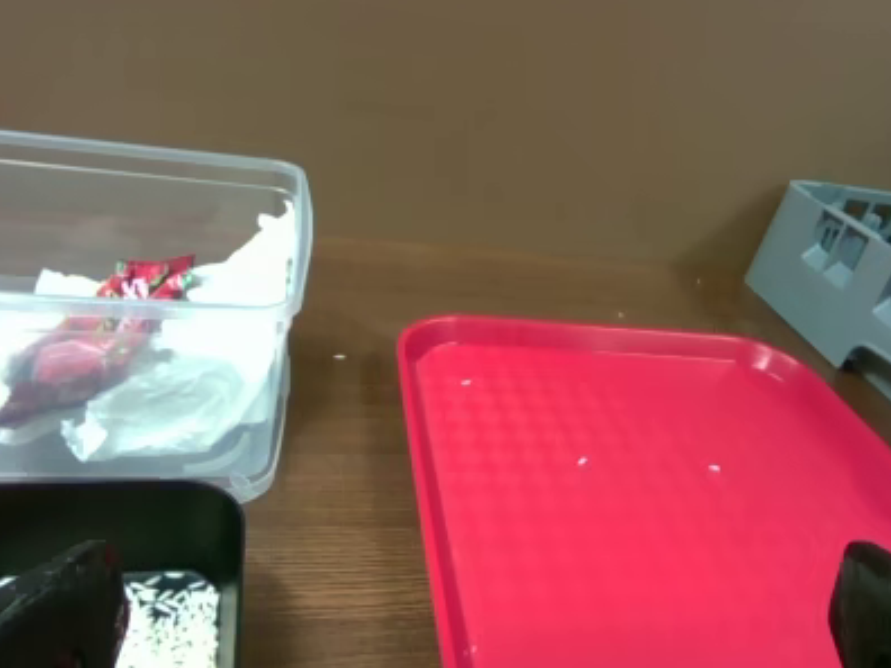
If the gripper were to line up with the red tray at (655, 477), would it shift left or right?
right

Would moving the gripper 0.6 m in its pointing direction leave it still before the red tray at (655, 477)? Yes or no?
No

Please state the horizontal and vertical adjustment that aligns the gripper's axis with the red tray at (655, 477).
Right 0.095 m and down 0.184 m

